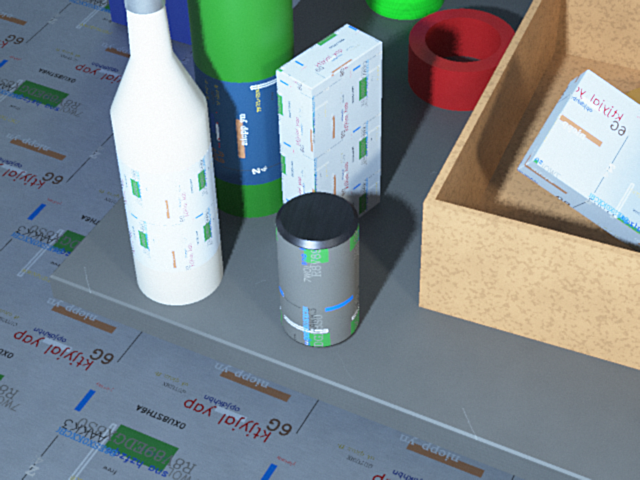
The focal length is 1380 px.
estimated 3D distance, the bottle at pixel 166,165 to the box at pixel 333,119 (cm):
15.6
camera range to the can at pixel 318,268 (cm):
108.5
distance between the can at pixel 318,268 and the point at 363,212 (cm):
19.4
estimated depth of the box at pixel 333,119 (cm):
115.7
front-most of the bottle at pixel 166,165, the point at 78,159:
bottle at pixel 166,165
